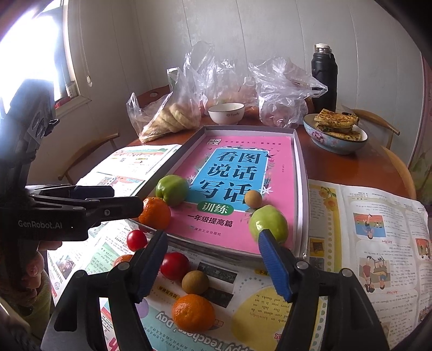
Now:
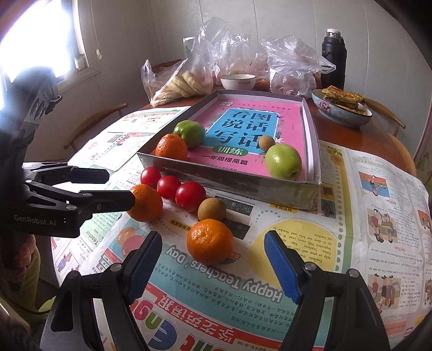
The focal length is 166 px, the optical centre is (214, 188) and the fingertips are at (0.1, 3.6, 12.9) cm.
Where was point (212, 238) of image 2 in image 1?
[193, 318]
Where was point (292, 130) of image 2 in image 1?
[282, 173]
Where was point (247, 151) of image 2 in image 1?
[233, 208]
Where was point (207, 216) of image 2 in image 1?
[189, 291]
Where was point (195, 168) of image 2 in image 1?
[178, 240]
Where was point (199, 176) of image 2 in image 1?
[183, 244]
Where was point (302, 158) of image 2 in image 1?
[291, 215]
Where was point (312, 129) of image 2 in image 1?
[303, 172]
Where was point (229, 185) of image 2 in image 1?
[212, 255]
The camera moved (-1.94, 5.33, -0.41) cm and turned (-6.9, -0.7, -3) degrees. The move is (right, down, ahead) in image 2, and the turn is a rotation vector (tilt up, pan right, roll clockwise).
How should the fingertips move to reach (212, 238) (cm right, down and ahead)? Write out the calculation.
Same point in image 1: (193, 318)
Lens distortion: too large to triangulate
Depth by eye ≈ 12.1 cm
Right of the camera = (x − centre x) × depth ÷ focal length = (212 − 214) × 12.1 ÷ 166 = -0.1 cm
Down from the camera = (y − centre y) × depth ÷ focal length = (238 − 188) × 12.1 ÷ 166 = 3.6 cm
Offset = (right, down, depth) − fingertips = (-0.1, 3.6, 12.1) − (0.1, 3.6, 12.9) = (-0.2, 0.0, -0.8) cm
If I closed now, would that point be between the fingertips? yes
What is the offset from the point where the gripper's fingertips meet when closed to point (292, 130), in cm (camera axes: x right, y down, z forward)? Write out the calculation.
Same point in image 1: (282, 173)
Lens distortion: too large to triangulate
Depth by eye ≈ 25.7 cm
Right of the camera ≈ 13.8 cm
Down from the camera ≈ -10.3 cm
Offset = (right, down, depth) − fingertips = (13.8, -10.3, 25.7) − (0.1, 3.6, 12.9) = (13.7, -13.9, 12.8) cm
If I closed now, would that point be between the fingertips? no
